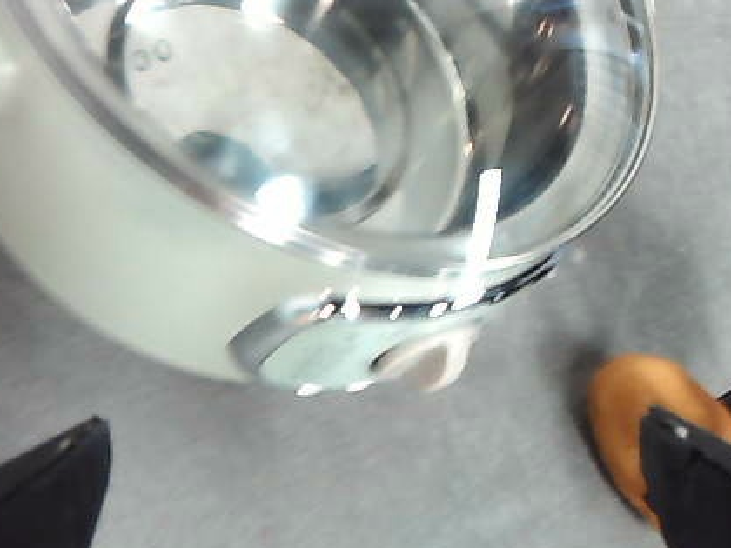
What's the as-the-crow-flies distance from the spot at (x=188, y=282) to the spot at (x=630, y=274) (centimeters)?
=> 31.1 centimeters.
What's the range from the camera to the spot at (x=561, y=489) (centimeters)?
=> 38.8 centimeters.
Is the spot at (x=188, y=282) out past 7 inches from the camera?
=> Yep.
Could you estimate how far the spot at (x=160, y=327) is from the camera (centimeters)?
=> 26.8 centimeters.
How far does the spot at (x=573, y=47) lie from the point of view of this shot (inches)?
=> 12.5 inches.
